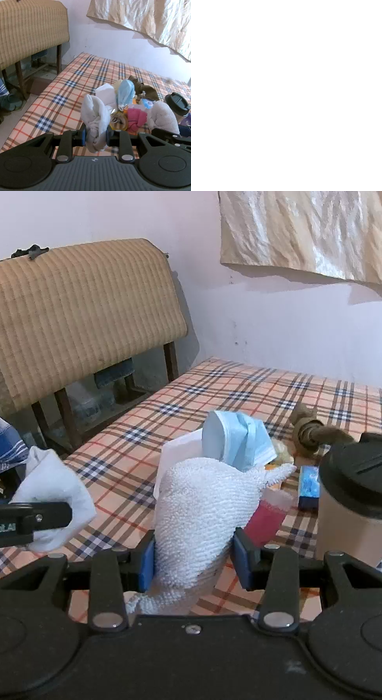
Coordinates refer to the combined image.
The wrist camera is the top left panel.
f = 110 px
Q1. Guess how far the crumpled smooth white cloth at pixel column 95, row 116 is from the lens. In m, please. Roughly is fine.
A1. 0.13m

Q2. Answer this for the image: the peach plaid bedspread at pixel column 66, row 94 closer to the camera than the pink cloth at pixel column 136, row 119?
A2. No

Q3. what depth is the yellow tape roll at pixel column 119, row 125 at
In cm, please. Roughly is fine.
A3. 31cm

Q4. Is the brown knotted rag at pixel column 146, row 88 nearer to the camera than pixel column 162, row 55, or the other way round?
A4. The brown knotted rag at pixel column 146, row 88

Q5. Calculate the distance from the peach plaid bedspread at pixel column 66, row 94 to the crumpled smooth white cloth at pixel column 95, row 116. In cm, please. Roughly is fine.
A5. 25cm

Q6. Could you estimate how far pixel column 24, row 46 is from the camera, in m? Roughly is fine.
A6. 0.54m

